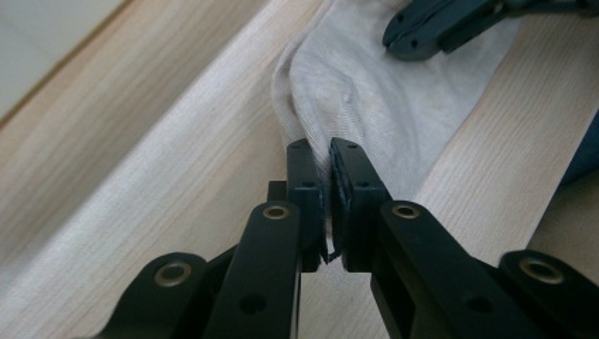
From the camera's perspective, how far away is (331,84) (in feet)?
0.36

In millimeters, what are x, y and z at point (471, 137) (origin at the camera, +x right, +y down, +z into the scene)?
(84, -16, 150)

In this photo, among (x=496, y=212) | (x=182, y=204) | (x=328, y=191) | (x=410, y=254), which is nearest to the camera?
(x=410, y=254)

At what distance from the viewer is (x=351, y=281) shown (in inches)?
5.15

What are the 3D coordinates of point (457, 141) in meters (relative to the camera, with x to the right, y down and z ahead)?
(0.076, -0.013, 0.148)

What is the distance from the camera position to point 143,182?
0.12m

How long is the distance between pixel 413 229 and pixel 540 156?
0.13 metres

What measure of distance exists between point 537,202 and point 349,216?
0.408 ft

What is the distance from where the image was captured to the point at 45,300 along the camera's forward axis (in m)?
0.11

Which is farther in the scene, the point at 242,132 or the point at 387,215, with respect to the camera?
the point at 242,132

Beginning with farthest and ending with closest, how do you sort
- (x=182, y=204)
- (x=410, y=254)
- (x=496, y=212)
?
(x=496, y=212)
(x=182, y=204)
(x=410, y=254)

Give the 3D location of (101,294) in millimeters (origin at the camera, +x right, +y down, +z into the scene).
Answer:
(-76, 48, 116)

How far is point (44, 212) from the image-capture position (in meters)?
0.12

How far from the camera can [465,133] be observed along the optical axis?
0.15 metres

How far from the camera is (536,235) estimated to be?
19.7 cm

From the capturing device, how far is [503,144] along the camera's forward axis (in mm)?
152

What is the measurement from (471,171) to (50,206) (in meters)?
0.18

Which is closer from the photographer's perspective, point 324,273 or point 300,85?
point 300,85

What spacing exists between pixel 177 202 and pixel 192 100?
44 millimetres

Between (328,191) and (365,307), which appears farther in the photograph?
(365,307)

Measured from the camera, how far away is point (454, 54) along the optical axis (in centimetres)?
15.2

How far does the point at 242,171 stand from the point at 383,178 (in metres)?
0.06

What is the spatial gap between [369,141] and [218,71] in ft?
0.24
